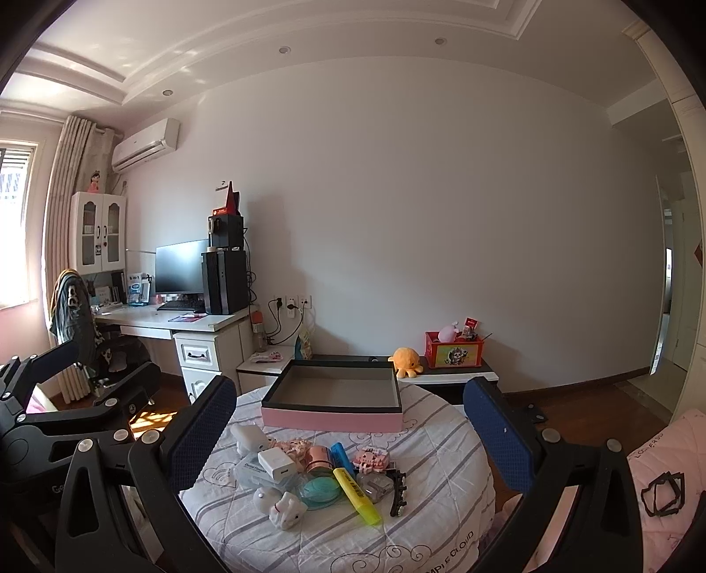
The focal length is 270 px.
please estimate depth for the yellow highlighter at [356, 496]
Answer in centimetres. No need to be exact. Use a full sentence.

The distance between the lens and the yellow highlighter at [356, 496] is 30 centimetres.

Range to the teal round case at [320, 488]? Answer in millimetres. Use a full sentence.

The teal round case at [320, 488] lies at roughly 314 millimetres from the camera.

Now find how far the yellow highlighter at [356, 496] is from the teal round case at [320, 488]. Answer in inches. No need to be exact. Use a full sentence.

As the crow flies, the teal round case at [320, 488] to the yellow highlighter at [356, 496] is 2 inches.

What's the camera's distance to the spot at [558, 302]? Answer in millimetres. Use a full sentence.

The spot at [558, 302] sits 1532 millimetres from the camera.

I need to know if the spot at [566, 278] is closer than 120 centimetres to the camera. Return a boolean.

False

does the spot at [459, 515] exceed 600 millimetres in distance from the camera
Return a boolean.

False

